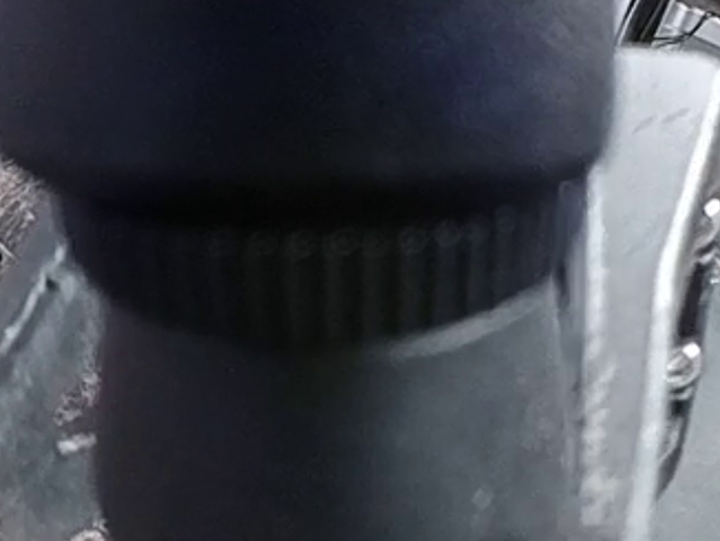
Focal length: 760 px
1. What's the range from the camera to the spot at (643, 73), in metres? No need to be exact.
0.09 m
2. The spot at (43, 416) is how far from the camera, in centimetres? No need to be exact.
7 cm
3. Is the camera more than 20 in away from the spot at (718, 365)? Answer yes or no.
yes
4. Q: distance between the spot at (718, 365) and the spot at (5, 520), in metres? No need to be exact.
0.84 m
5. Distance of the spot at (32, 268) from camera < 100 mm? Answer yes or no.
yes
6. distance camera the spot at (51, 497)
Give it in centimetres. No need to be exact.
7 cm
